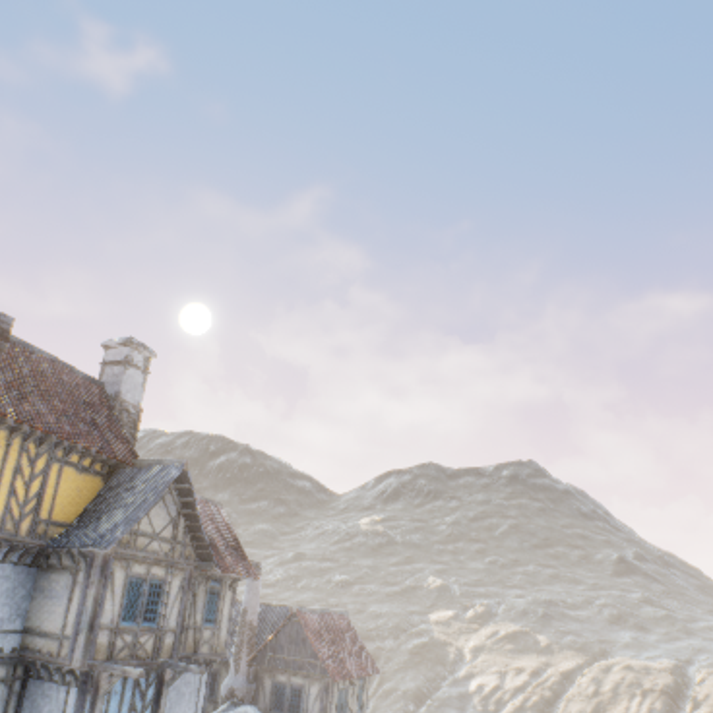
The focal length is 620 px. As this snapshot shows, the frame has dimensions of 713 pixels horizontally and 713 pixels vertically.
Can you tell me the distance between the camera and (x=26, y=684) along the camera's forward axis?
15963mm

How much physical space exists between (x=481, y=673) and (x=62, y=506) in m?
56.9

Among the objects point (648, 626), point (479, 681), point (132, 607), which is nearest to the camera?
point (132, 607)

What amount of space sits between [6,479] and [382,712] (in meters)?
50.0

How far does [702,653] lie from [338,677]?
2295 inches

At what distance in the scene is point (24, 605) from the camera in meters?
16.2

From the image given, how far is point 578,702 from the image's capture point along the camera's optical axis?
54.6 metres

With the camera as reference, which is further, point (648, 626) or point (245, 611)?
point (648, 626)

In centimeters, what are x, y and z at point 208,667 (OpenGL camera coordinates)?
(-566, -1192, -2217)

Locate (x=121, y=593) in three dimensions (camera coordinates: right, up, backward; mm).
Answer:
(-6699, -6807, -16572)

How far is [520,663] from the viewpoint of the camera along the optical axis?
210 ft

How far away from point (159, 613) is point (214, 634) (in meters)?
4.82

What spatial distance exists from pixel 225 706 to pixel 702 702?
150 ft

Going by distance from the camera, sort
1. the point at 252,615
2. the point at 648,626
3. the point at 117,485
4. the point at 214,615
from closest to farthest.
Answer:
the point at 117,485
the point at 214,615
the point at 252,615
the point at 648,626

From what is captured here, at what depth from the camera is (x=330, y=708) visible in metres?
27.9

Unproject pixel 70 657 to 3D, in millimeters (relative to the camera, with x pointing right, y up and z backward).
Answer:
(-7511, -7963, -15081)

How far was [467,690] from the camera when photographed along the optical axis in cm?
5781

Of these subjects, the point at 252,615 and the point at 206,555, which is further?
the point at 252,615

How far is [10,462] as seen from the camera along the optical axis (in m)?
15.6

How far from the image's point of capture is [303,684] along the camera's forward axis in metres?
28.4

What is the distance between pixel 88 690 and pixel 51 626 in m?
1.99

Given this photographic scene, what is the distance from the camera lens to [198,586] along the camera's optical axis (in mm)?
21374

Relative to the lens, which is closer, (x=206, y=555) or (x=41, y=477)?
(x=41, y=477)
